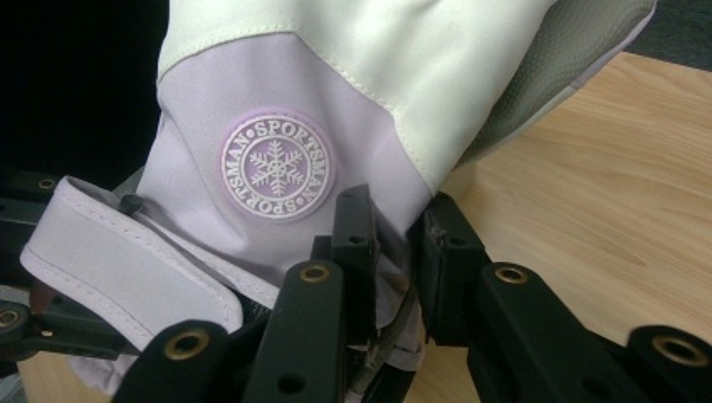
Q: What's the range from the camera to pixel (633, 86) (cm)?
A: 32.1 centimeters
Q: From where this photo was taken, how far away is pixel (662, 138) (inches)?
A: 11.4 inches
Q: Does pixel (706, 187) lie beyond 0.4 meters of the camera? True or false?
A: False
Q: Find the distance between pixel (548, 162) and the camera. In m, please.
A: 0.306 meters
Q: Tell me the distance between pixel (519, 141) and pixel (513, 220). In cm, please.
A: 8.0 centimeters
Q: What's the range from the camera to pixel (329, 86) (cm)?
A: 8.1 centimeters
